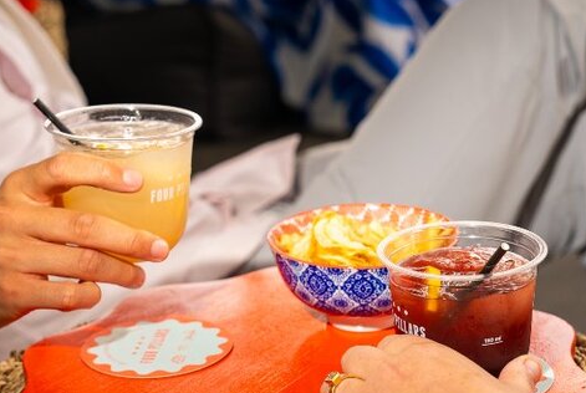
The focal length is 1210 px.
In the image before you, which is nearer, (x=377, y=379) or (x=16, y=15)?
(x=377, y=379)

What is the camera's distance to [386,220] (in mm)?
1174

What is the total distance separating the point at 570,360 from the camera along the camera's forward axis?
40.8 inches

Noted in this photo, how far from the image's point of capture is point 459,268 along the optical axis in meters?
0.97

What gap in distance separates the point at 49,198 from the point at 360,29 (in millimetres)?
1694

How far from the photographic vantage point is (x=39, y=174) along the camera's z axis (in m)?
1.01

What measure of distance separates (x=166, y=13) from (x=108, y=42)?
0.14m

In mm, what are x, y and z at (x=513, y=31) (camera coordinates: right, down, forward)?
(264, -197, 1466)

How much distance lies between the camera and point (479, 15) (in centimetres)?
149

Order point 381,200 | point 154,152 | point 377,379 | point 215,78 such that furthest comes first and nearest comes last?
point 215,78
point 381,200
point 154,152
point 377,379

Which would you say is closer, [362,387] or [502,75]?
[362,387]

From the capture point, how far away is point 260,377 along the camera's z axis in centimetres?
103

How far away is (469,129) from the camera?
1.44 meters

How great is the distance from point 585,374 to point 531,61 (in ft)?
1.79

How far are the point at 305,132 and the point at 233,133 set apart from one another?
0.54 ft

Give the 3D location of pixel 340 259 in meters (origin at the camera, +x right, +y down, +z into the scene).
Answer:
(0.04, 0.06, 1.10)

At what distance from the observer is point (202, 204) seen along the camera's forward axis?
1.62m

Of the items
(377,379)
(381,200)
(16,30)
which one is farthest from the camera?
(16,30)

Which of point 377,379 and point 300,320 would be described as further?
point 300,320

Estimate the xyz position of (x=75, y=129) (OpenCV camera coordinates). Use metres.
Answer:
(-0.21, -0.06, 1.14)

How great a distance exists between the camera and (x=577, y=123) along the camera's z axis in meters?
1.53

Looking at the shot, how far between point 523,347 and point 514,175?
21.2 inches

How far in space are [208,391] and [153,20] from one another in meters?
1.67
